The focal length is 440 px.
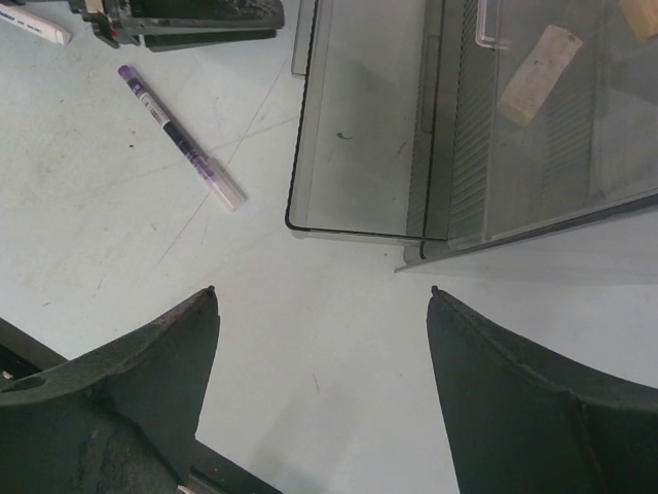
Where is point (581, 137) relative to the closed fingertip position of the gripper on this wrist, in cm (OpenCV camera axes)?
(13.1, -7.3, 7.6)

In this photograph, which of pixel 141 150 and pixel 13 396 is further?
pixel 141 150

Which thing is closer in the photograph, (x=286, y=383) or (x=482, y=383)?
(x=482, y=383)

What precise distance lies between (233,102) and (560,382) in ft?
1.065

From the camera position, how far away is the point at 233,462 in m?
0.321

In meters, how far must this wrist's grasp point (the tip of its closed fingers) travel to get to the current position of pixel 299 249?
0.191

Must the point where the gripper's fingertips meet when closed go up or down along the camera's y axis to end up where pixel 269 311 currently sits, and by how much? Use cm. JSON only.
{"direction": "down", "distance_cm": 3.1}

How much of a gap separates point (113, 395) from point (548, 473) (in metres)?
0.072

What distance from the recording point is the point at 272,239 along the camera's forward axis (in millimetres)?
338

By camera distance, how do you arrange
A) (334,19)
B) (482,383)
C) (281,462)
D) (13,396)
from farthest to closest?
(334,19) → (281,462) → (482,383) → (13,396)

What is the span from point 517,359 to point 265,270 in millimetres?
262

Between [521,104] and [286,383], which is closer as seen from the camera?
[521,104]

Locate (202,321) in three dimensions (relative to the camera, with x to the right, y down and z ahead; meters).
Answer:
(-0.037, 0.022, 0.128)

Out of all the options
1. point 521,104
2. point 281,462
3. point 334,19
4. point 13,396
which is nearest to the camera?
point 13,396

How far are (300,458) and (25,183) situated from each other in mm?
292

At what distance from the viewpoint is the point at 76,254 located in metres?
0.329

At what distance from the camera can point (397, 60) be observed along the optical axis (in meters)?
0.358

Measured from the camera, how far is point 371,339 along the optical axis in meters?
0.335

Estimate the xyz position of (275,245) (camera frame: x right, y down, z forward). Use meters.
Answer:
(-0.041, -0.001, 0.338)

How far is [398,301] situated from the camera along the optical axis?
33.9 cm

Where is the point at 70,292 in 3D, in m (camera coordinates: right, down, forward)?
(-0.192, 0.034, 0.326)

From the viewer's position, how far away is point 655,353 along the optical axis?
345 millimetres

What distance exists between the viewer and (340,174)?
1.135 ft

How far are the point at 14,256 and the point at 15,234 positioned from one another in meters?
0.017

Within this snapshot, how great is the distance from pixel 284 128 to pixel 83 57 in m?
0.167

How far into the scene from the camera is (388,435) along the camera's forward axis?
1.077 ft

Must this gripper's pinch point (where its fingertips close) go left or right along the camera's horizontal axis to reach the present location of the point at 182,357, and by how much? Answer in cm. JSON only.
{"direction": "left", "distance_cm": 3.4}
